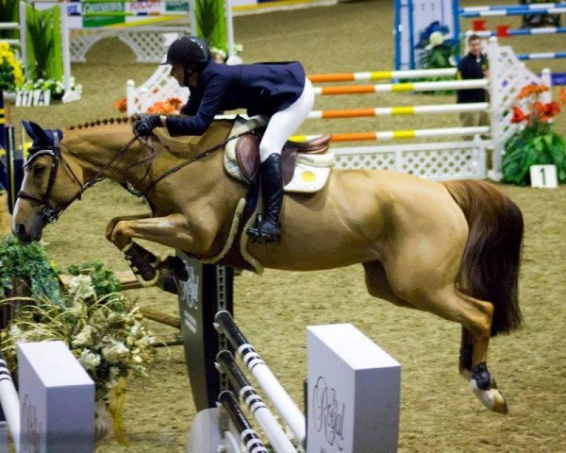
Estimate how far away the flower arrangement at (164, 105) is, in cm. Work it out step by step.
Edge pixels: (149, 106), (182, 106)
True span ≈ 31.1 cm
Apparent span = 182 - 149 = 33 px
Focal length ≈ 2010 px
Distance = focal length · true span / apparent span = 2010 · 31.1 / 33 = 1894.3 cm
